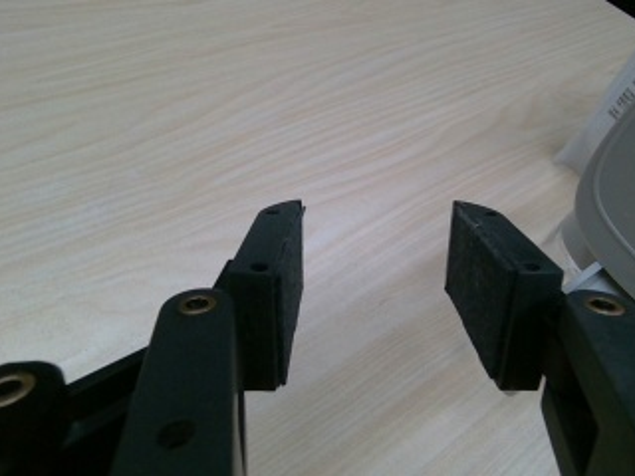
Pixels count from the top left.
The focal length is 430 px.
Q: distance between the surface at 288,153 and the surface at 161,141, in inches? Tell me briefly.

Just about 3.1 inches.

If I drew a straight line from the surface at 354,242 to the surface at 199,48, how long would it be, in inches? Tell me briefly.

roughly 8.0 inches

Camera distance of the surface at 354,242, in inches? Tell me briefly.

Somewhere near 9.8 inches.

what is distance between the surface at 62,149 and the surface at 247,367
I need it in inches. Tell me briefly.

I'd say 9.3 inches.

